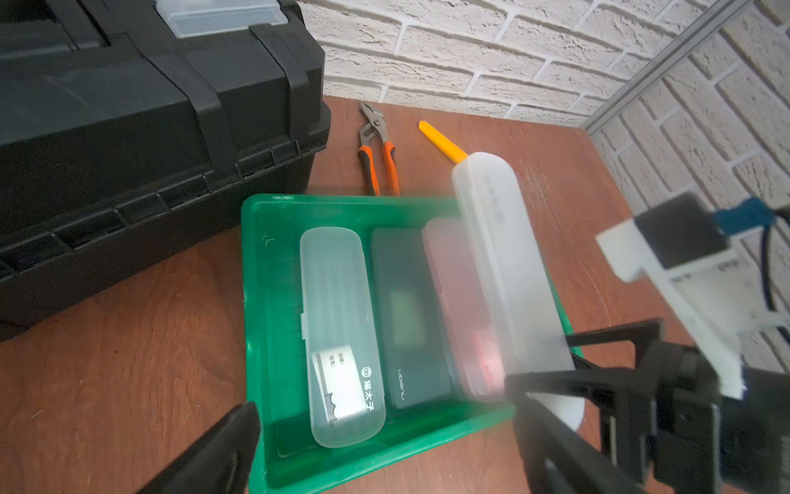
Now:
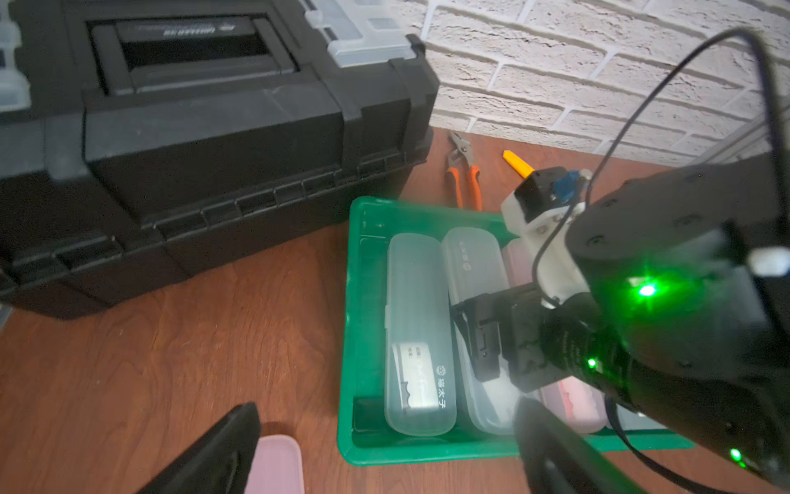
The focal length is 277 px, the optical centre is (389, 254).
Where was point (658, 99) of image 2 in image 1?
[556, 62]
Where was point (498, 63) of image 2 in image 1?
[401, 24]
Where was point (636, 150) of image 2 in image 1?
[540, 112]
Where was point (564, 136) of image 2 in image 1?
[477, 102]
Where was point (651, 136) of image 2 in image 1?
[552, 99]
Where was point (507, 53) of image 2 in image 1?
[409, 13]
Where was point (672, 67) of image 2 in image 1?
[565, 30]
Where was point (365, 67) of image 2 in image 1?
[217, 37]
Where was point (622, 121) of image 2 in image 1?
[527, 85]
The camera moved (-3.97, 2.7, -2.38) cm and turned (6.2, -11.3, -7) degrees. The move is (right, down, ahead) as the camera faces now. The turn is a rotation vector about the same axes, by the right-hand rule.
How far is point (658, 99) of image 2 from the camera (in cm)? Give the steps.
In image 1: (556, 62)
Lens distortion: small, but non-square pixels can throw off triangulation
Depth by eye ≈ 51.2 cm
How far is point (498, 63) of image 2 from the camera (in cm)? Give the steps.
In image 1: (401, 24)
Lens distortion: small, but non-square pixels can throw off triangulation
Depth by eye ≈ 44.5 cm
